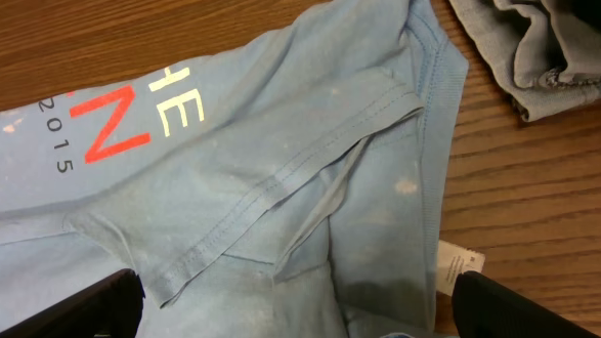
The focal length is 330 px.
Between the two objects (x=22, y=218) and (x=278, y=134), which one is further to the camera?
(x=22, y=218)

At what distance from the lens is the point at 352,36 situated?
18.0 centimetres

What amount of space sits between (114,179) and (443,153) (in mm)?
217

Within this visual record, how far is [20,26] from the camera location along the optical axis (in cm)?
27.1

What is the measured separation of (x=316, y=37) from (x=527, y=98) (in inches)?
4.40

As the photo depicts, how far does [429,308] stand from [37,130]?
296mm

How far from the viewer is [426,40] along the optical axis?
18.1 cm

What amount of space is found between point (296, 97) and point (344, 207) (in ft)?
0.22

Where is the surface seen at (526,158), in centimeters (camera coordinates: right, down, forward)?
(11.9, -0.6, 17.5)

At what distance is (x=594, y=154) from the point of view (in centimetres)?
16.8

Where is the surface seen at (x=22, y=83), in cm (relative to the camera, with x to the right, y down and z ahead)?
(-22.6, -6.9, 26.4)

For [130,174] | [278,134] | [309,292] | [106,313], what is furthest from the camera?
[130,174]

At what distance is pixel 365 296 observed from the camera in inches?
7.06

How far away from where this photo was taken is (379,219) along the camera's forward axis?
18.3cm

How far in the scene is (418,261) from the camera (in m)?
0.18

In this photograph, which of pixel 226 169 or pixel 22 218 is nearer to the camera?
pixel 226 169

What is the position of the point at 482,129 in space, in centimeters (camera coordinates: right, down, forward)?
(9.9, -2.2, 18.1)

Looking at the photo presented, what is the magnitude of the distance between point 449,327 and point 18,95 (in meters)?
0.35

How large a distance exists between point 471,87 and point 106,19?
0.26 meters

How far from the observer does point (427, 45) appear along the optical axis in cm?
18.1

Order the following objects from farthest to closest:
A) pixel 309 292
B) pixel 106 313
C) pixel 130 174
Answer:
pixel 130 174 → pixel 309 292 → pixel 106 313

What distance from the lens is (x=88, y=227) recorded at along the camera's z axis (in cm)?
21.6

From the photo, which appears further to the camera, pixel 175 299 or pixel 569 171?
pixel 175 299
